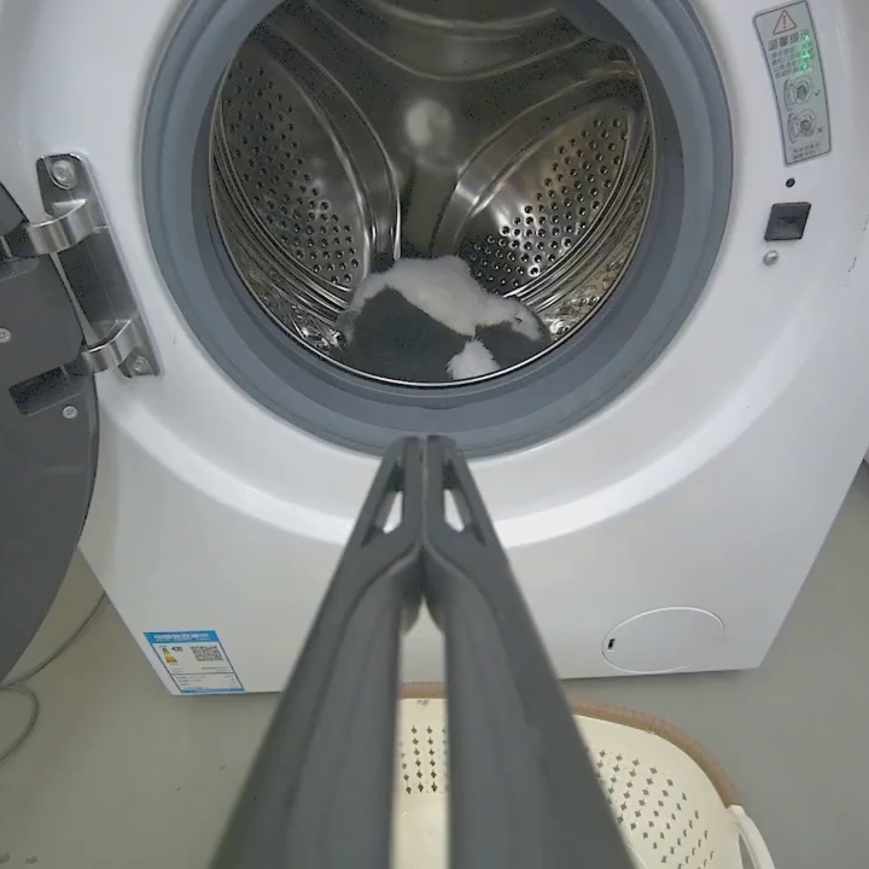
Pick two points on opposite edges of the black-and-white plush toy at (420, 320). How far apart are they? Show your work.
Physical span ≈ 20.2 cm
Edge pixels: (339, 325), (533, 314)
Apparent span = √((533 − 339)² + (325 − 314)²) = 194 px
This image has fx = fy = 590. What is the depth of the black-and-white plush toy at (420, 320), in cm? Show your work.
Depth = focal length × physical span / apparent span = 590 × 20.2 / 194 = 61.4 cm
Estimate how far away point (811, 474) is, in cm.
43.4
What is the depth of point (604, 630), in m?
0.547
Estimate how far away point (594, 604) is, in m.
0.522
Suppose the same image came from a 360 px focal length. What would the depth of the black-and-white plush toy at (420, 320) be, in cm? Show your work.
Depth = focal length × physical span / apparent span = 360 × 20.2 / 194 = 37.5 cm
